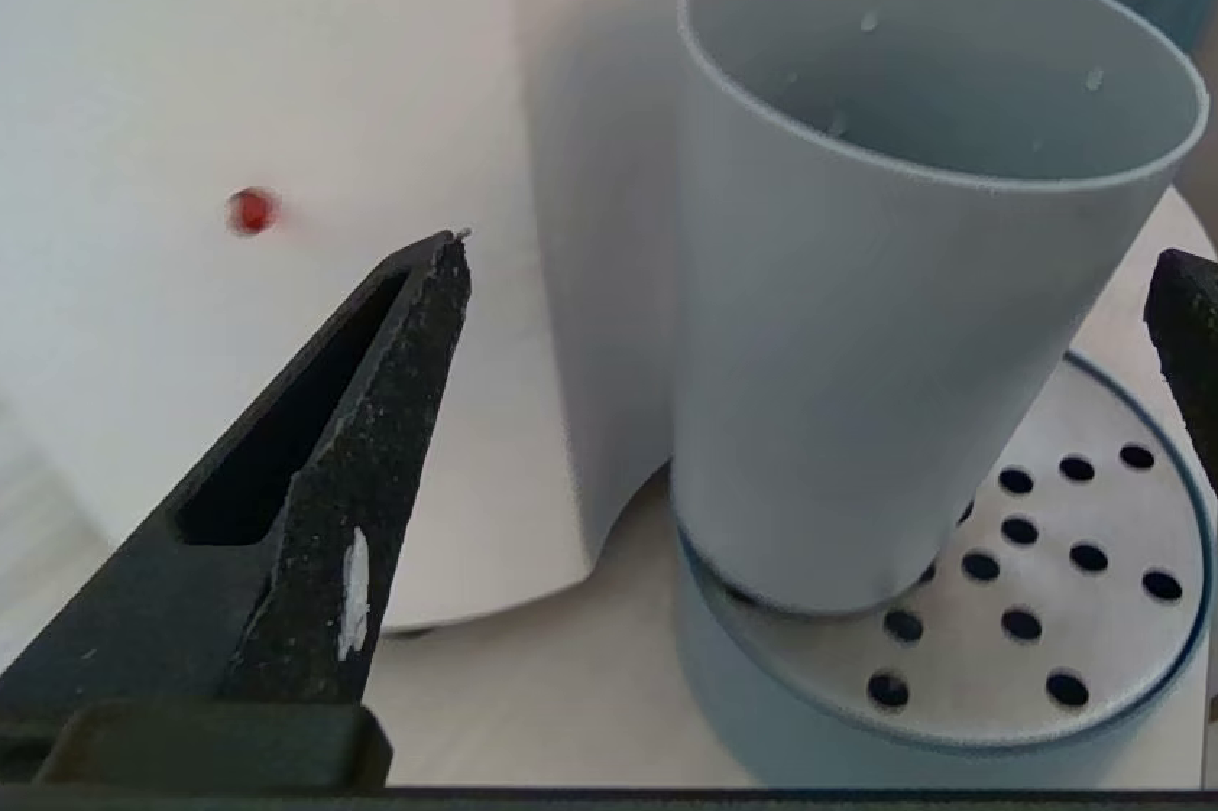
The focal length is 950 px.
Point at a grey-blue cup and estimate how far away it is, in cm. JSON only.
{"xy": [943, 114], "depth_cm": 18.7}
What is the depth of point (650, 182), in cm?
18.5
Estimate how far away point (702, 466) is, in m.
0.19
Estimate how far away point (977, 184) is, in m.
0.12
